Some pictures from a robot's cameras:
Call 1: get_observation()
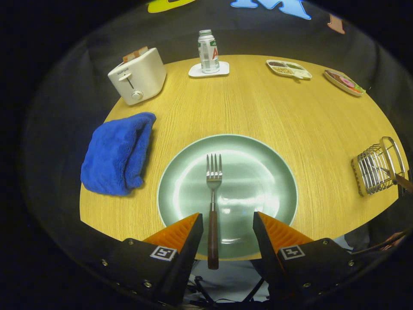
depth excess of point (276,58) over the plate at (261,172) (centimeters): 22.6
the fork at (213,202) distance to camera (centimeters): 18.5
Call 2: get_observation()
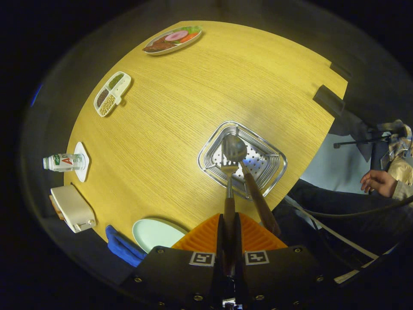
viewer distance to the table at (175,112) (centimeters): 28.2
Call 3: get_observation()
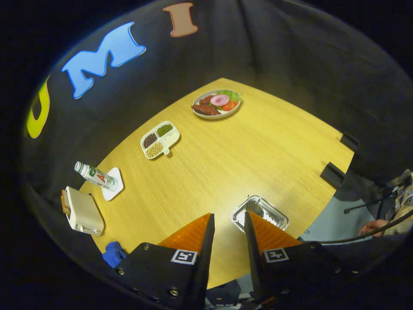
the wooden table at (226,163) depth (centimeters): 39.7
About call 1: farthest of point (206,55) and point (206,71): point (206,71)
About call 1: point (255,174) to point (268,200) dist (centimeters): 4.9
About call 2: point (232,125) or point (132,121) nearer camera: point (232,125)
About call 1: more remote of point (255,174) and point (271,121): point (271,121)
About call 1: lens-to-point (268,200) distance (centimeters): 17.2
